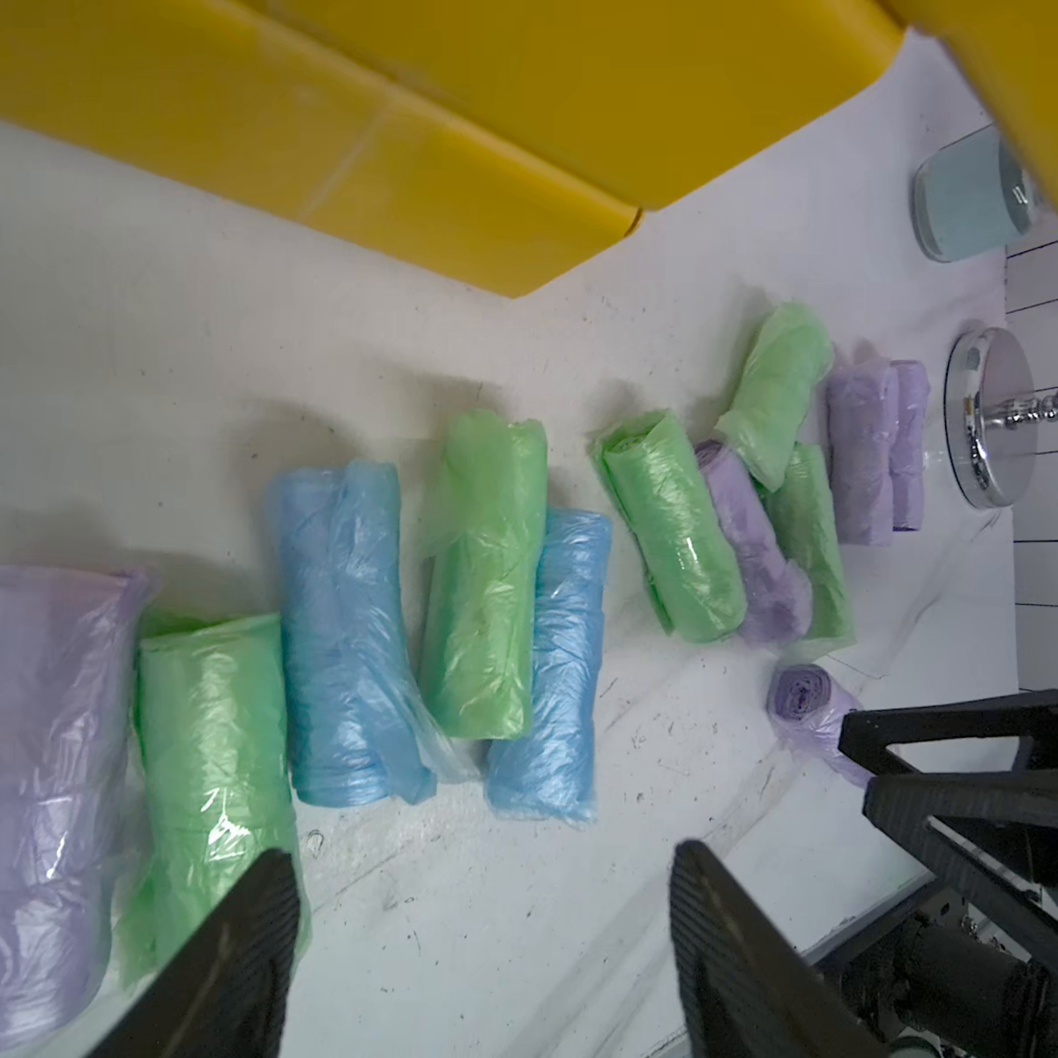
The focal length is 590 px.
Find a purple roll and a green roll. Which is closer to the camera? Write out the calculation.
Purple roll: at (44, 655), depth ≈ 14.1 cm
Green roll: at (649, 468), depth ≈ 26.0 cm
Comparison: 14.1 < 26.0
Answer: purple roll
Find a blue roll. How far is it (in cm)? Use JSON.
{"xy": [543, 765], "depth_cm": 22.3}
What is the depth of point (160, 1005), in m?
0.064
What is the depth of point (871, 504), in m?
0.367
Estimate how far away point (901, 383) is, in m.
0.390
